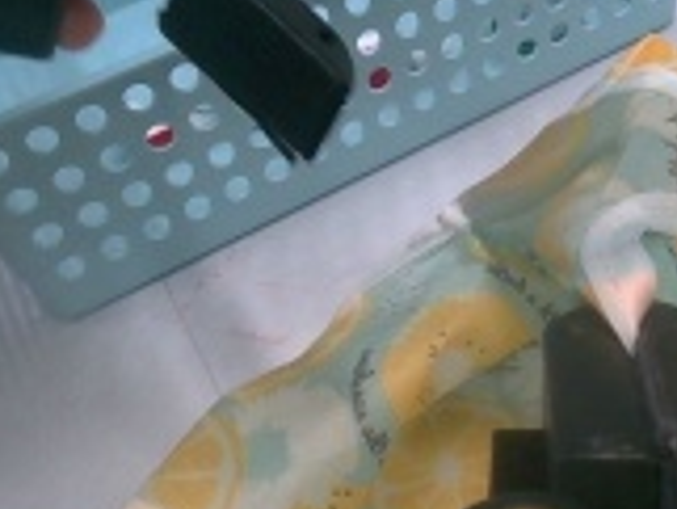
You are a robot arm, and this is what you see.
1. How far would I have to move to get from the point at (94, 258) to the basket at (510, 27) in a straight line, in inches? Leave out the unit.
6.5
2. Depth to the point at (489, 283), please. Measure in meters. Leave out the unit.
0.232
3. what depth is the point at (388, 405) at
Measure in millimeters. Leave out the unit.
222
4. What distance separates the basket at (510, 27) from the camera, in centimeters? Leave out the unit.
33.7
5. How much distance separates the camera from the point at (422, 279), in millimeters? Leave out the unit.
241
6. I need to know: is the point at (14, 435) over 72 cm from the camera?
no
